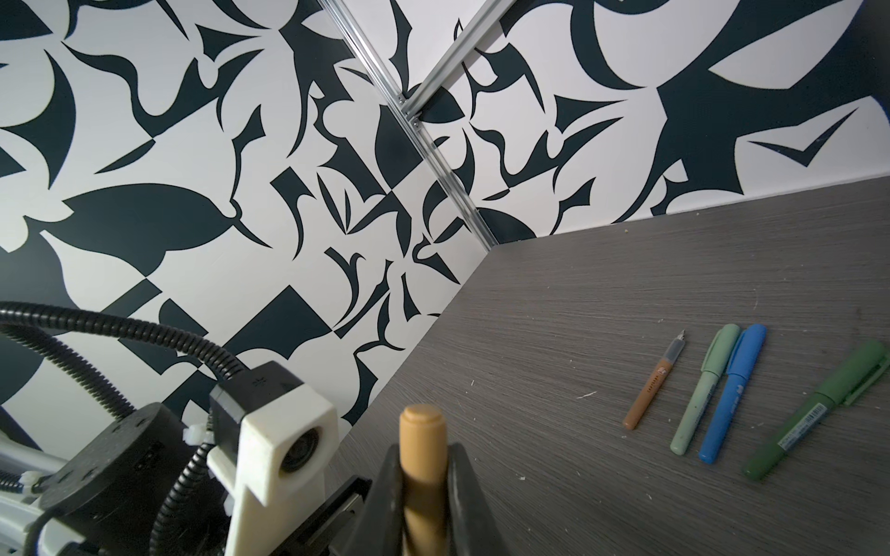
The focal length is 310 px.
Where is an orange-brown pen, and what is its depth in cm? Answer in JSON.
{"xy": [675, 348], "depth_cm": 33.4}
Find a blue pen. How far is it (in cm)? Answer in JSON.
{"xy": [746, 352], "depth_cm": 28.4}
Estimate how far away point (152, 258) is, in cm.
56.4
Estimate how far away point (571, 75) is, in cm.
50.5
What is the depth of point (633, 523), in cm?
25.7
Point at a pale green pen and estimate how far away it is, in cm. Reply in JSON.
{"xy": [718, 354], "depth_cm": 29.8}
